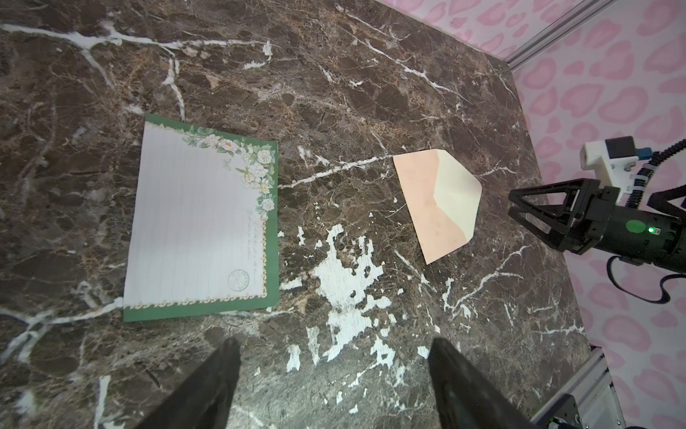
> After mirroring the image horizontally, which of the two has the larger x coordinate, the green-bordered letter or the peach envelope?
[A] the green-bordered letter
[B] the peach envelope
A
> Turned a quarter turn clockwise, would the green-bordered letter sit above the peach envelope in the picture?
[A] no
[B] yes
B
> In a nearest-first ordering of the peach envelope and the green-bordered letter by distance from the camera, would placing the green-bordered letter first be correct or wrong?
[A] correct
[B] wrong
A
